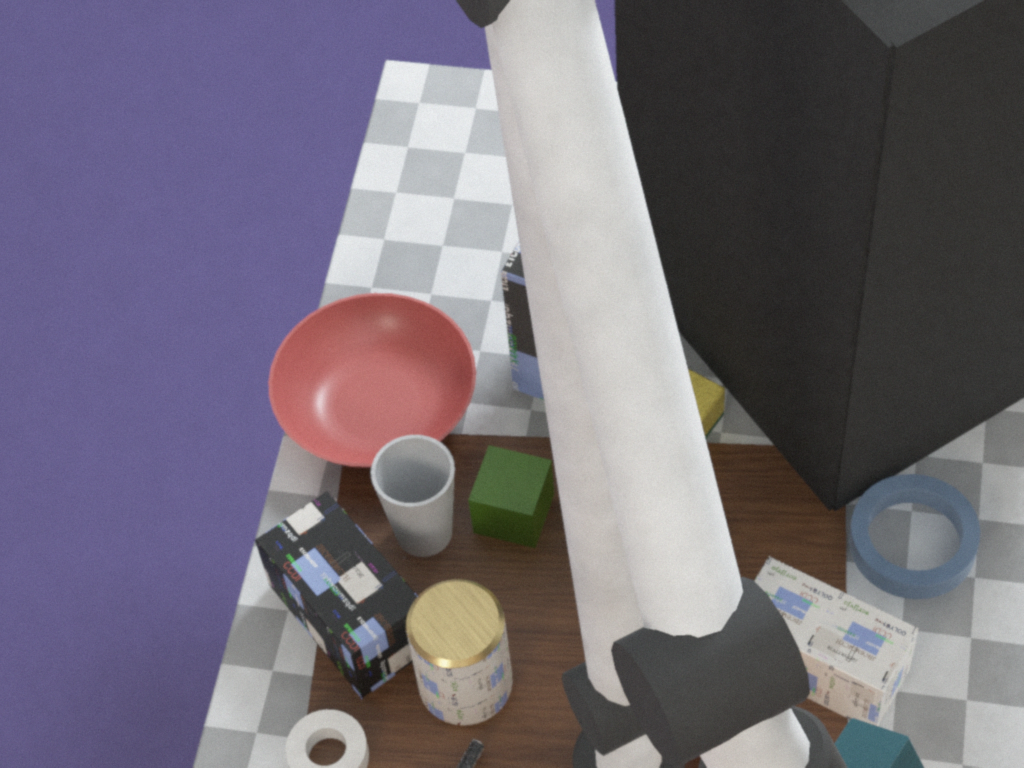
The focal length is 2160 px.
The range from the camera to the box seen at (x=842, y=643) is 1.6 m.
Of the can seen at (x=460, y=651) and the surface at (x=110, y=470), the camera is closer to the can seen at (x=460, y=651).
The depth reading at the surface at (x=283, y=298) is 2.8 m.
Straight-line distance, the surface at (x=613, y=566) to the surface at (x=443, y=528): 0.4 m.
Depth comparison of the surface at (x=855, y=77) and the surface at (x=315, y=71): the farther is the surface at (x=315, y=71).
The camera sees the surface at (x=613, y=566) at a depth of 1.4 m.
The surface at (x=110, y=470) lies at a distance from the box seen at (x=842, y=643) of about 1.3 m.
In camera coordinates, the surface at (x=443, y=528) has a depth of 1.7 m.
